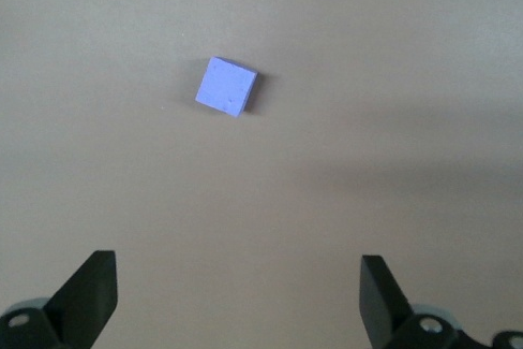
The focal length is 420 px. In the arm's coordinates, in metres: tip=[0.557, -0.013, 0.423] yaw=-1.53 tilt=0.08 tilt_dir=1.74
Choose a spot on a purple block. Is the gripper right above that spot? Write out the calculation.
Purple block: pixel (226, 82)
Spot straight below the gripper: (281, 133)
Offset right in the picture ≈ -0.065 m
Offset up in the picture ≈ 0.075 m
Picture right, in the arm's axes = (cos(yaw), sin(yaw)) = (cos(-1.53), sin(-1.53)) = (0.041, -0.999)
Picture up, in the arm's axes = (-sin(yaw), cos(yaw)) = (0.999, 0.041)
Move = offset right × picture right + offset up × picture up = -0.065 × (0.041, -0.999) + 0.075 × (0.999, 0.041) = (0.072, 0.068) m
Goal = tip + move = (0.557, -0.013) + (0.072, 0.068) = (0.629, 0.055) m
Length of the move = √(0.072² + 0.068²) = 0.099 m
Lined up (within 0.02 m)? 0.099 ≥ 0.02, so no
